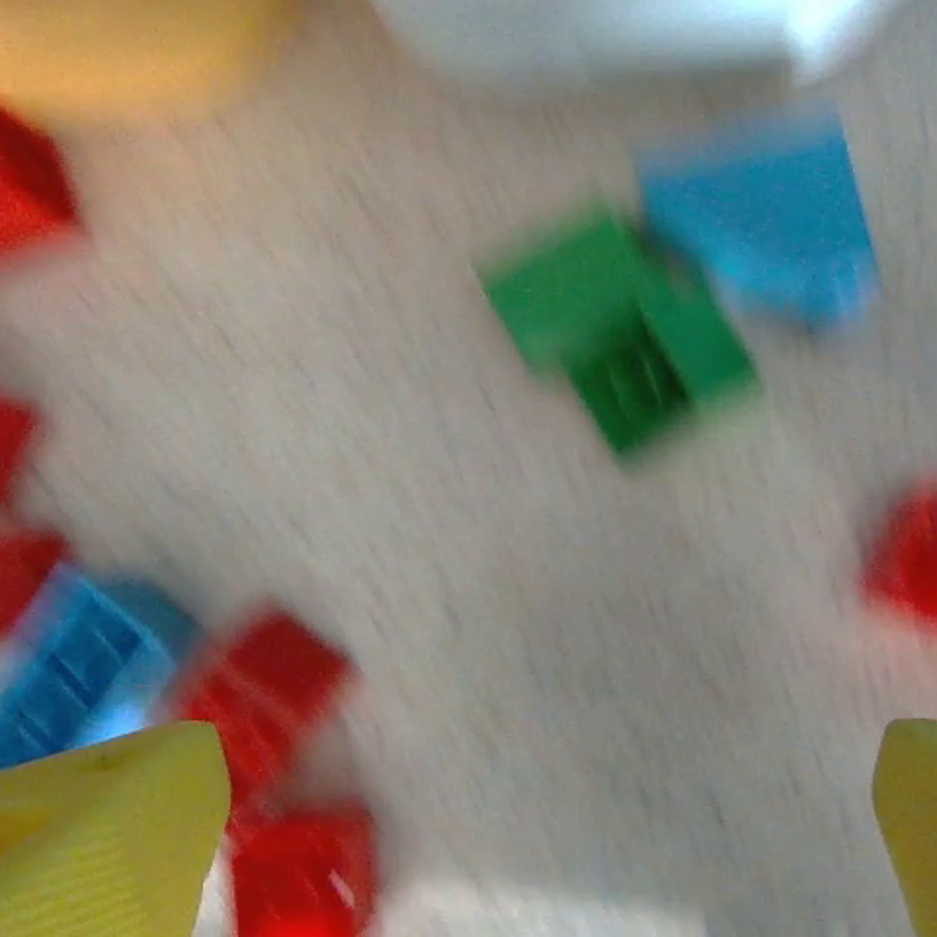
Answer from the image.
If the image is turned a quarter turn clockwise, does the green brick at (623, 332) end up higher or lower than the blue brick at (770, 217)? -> Higher.
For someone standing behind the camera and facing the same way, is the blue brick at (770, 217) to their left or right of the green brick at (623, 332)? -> Right.
